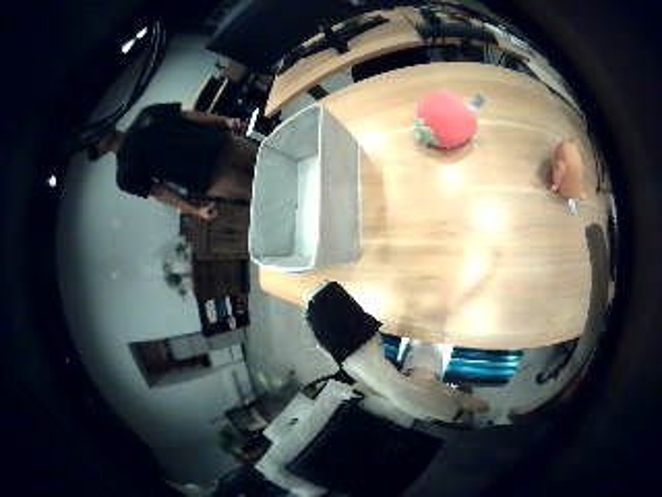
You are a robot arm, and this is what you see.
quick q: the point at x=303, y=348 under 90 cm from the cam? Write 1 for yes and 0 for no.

0

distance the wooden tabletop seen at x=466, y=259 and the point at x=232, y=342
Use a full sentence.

The wooden tabletop seen at x=466, y=259 and the point at x=232, y=342 are 322.0 cm apart.

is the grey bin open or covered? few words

open at the top

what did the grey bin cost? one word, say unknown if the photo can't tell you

unknown

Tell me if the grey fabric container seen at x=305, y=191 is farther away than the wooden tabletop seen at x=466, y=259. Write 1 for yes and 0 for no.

1

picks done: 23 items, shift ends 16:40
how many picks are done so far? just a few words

23 items

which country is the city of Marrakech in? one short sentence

Marrakech is in Morocco.

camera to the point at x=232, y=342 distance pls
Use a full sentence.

The camera sees the point at x=232, y=342 at a depth of 215.2 cm.

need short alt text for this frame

fisheye view of a table with a bin and plush toys

